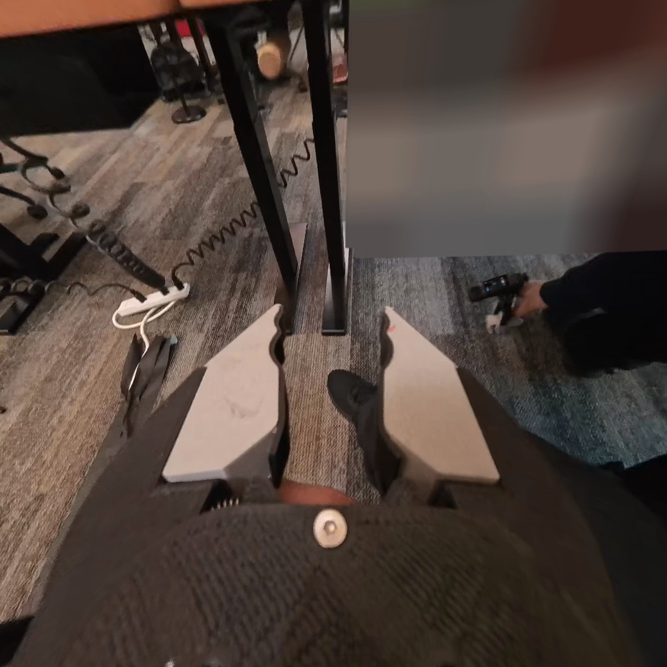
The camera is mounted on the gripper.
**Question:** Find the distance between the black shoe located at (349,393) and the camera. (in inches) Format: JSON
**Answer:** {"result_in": 29.6}

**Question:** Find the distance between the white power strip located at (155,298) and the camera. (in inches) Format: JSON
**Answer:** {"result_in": 39.5}

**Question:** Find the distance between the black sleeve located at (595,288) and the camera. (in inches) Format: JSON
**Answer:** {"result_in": 20.8}

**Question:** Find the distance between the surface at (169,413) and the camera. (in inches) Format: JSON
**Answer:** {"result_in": 3.0}

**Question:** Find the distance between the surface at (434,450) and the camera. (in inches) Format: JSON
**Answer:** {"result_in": 2.7}

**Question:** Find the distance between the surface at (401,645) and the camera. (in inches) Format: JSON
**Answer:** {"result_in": 1.5}

